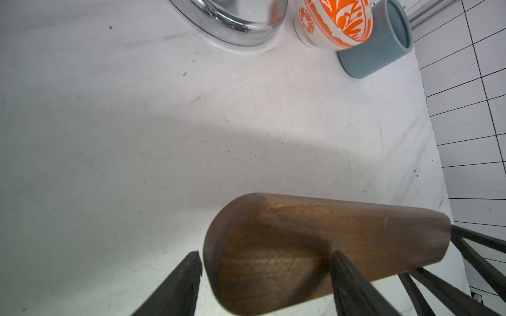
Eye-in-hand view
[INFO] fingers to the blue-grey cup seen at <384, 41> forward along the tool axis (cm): 20.4
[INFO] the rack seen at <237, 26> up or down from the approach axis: up
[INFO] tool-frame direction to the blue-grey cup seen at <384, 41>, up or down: up
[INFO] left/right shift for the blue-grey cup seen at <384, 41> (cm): right: 15.6
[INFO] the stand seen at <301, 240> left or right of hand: right
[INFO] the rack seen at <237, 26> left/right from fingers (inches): left: 0.9
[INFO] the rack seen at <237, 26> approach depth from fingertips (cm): 14.0
